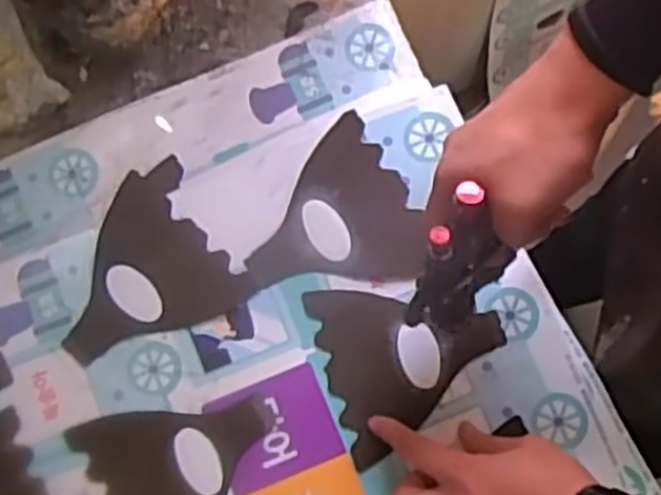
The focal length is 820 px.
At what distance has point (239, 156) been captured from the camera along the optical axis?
0.631 m

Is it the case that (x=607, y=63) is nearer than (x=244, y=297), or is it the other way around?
(x=607, y=63)

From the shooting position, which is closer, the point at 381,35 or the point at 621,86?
the point at 621,86

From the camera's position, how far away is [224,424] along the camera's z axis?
57.5 cm

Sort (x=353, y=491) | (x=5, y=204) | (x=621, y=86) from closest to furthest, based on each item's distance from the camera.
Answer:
(x=621, y=86) → (x=353, y=491) → (x=5, y=204)

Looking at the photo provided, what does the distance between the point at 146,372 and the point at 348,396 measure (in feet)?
0.479

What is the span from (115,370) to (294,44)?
0.288 meters

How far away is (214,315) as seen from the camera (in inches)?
23.34

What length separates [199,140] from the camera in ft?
2.109

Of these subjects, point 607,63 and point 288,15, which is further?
point 288,15

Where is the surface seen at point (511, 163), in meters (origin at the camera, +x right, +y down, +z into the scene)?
(0.092, -0.042, 0.420)

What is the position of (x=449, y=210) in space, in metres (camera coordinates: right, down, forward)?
(0.064, -0.020, 0.443)

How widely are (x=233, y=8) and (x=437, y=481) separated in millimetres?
399

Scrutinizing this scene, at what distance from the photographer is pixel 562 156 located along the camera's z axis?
41.3 centimetres

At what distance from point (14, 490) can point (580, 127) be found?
0.440 metres

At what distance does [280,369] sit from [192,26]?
0.920ft

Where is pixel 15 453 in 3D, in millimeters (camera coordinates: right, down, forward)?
(-221, 144, 563)

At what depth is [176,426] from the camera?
0.572 metres

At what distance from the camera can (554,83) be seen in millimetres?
413

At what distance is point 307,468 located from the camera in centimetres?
56.9

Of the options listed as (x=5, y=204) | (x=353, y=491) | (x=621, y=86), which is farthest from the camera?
(x=5, y=204)

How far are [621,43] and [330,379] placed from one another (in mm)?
301

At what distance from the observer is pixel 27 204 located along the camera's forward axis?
0.633 meters
